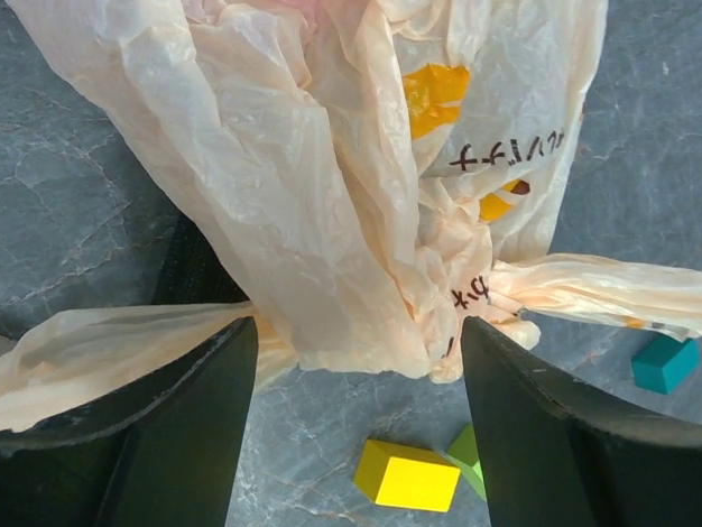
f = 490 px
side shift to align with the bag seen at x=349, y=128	0.2 cm left.
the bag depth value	12.8 cm.
